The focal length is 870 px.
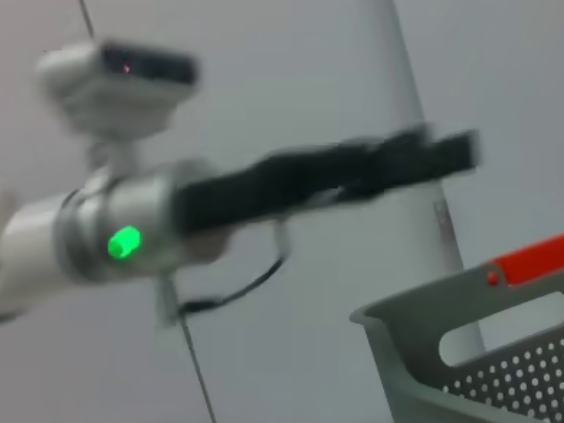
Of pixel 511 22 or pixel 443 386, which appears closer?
pixel 443 386

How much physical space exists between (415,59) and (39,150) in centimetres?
38.0

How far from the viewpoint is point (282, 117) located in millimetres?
891

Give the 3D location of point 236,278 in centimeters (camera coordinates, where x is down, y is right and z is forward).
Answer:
(6.7, -4.5, 87.5)

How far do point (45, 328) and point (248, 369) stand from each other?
0.197 m

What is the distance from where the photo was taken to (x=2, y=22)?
819 mm

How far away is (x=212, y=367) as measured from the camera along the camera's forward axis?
866 mm

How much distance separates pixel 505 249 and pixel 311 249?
0.197 meters

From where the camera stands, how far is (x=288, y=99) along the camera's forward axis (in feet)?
2.929

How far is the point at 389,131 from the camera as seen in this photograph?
921 mm

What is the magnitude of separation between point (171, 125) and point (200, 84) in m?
0.050

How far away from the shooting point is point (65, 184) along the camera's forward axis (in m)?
0.831

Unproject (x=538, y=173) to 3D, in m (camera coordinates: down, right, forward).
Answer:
(-0.034, 0.229, 0.769)

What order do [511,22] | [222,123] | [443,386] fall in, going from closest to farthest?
[443,386], [511,22], [222,123]

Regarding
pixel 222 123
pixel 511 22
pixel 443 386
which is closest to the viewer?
pixel 443 386

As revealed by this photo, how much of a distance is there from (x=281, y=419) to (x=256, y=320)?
0.106 m

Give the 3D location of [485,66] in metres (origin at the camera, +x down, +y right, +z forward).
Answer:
(-0.133, 0.188, 0.802)

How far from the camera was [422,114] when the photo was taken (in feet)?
3.016

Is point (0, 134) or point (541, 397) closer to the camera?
point (541, 397)

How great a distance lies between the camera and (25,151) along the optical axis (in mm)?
822

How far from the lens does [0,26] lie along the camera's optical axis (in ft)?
2.685

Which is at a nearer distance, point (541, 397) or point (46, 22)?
point (541, 397)

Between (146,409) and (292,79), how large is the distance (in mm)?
358
